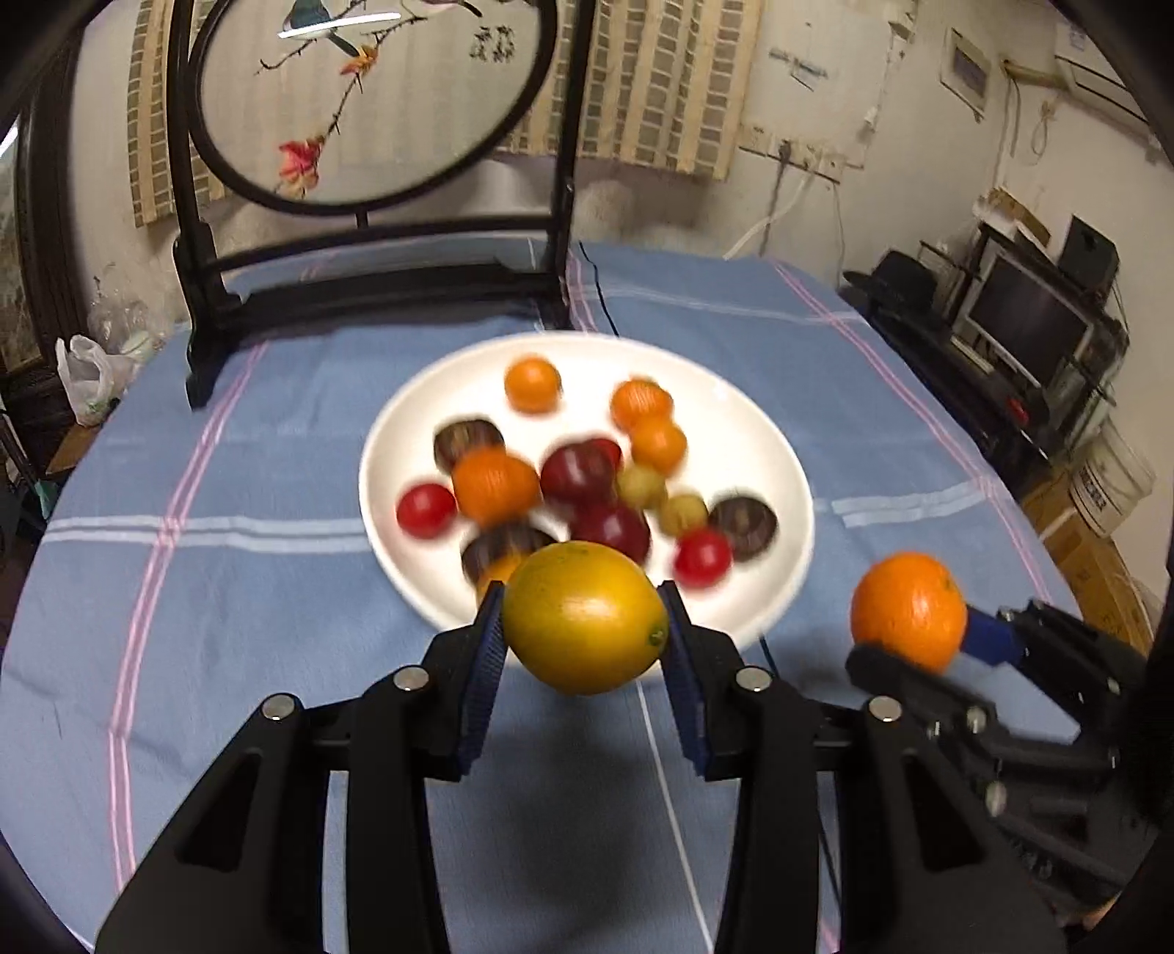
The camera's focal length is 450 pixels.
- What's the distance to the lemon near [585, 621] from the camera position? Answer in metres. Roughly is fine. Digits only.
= 0.09
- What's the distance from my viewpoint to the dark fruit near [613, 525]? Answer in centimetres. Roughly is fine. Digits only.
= 20
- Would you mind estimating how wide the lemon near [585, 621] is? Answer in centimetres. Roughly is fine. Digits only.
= 3
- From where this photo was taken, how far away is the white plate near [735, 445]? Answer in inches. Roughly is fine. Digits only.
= 12
